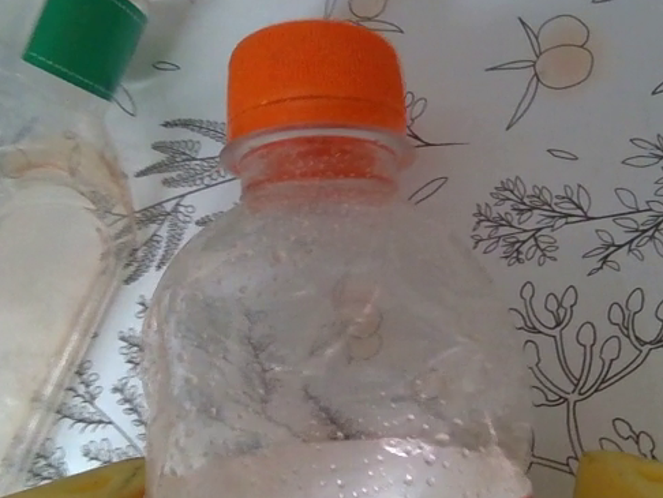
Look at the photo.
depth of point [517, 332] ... 104 millimetres
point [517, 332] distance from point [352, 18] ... 76 millimetres
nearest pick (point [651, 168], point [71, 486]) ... Point [71, 486]
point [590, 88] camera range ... 103 millimetres
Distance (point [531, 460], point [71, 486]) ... 82 millimetres
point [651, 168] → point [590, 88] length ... 20 millimetres
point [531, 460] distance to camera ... 102 millimetres
